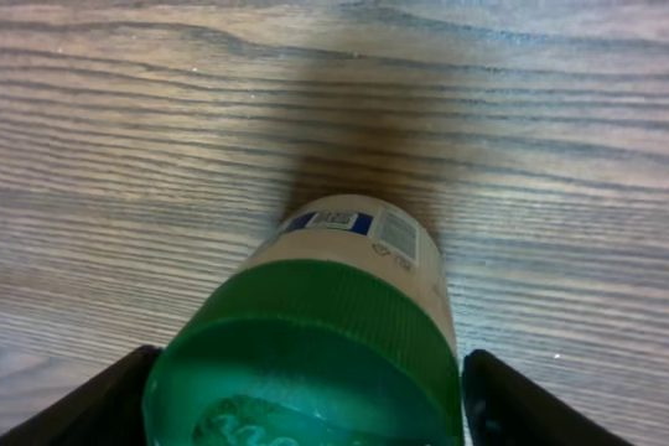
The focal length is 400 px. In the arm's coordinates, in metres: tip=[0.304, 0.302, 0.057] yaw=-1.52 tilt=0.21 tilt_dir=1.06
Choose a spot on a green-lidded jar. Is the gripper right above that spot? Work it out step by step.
Green-lidded jar: pixel (309, 361)
Going straight down, the gripper lands at: (355, 260)
Gap right in the picture ~ 0.002 m
Gap up in the picture ~ 0.020 m (measured in the arm's xy plane; from this camera angle, the point appears below the landing spot)
Picture right, in the arm's axes = (cos(yaw), sin(yaw)) = (cos(-1.52), sin(-1.52)) = (0.051, -0.999)
Picture up, in the arm's axes = (-sin(yaw), cos(yaw)) = (0.999, 0.051)
Move = gap right * picture right + gap up * picture up = 0.002 * (0.051, -0.999) + 0.020 * (0.999, 0.051) = (0.020, -0.001) m
New position = tip + move = (0.304, 0.302) + (0.020, -0.001) = (0.324, 0.301) m
Distance to move = sqrt(0.020**2 + (-0.001)**2) = 0.02002 m
Lined up (within 0.02 m)? 0.02002 >= 0.02, so no
